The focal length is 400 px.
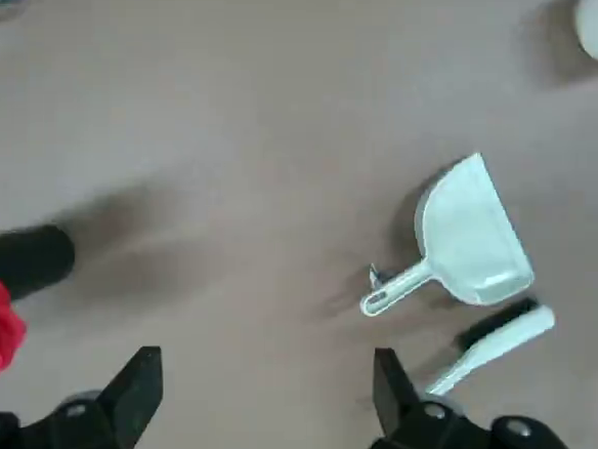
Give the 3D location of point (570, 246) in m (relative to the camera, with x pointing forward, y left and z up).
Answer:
(0.672, -0.458, -0.037)

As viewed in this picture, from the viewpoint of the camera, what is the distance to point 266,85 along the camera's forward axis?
2.029 feet

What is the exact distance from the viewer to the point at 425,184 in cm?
64.9

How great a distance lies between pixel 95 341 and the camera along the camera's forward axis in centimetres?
63.9

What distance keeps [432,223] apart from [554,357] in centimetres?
33.2

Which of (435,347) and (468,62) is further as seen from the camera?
(435,347)

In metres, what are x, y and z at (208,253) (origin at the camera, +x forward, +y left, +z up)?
(0.637, 0.146, -0.047)

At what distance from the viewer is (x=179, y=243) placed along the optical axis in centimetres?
63.3

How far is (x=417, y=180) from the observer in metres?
0.65

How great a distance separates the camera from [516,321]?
0.62 meters

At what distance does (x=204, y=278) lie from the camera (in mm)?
640

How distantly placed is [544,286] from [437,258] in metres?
0.22

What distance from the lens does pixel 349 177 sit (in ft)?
2.10

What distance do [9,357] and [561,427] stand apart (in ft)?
2.74

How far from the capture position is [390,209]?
64.9 cm

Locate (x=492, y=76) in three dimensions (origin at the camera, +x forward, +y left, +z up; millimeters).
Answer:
(637, -308, 236)

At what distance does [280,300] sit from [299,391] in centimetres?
16.0

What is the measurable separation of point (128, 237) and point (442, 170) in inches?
20.35

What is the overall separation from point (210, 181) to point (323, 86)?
0.23 m
